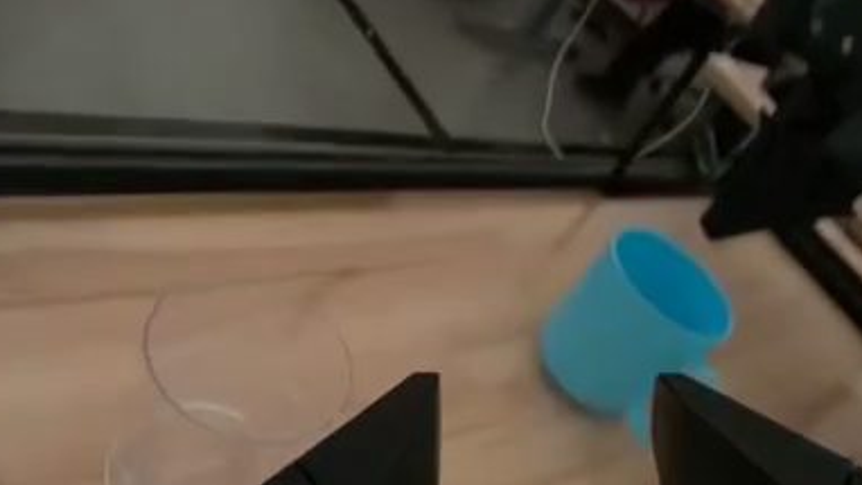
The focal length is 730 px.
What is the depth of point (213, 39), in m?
2.013
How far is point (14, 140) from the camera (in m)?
0.347
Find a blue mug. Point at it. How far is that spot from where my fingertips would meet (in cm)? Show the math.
Where the fingertips would meet: at (551, 412), depth ≈ 11.0 cm
Blue mug: at (641, 321), depth ≈ 39.5 cm
Forward = object depth − fingertip depth = 39.5 − 11.0 = 28.5 cm
Right of the fingertips ≈ 7.5 cm
Down from the fingertips ≈ 0.1 cm
Distance = √(forward² + right² + down²) = √(28.5² + 7.5² + 0.1²) = 29.5 cm
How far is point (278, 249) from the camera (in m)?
0.410
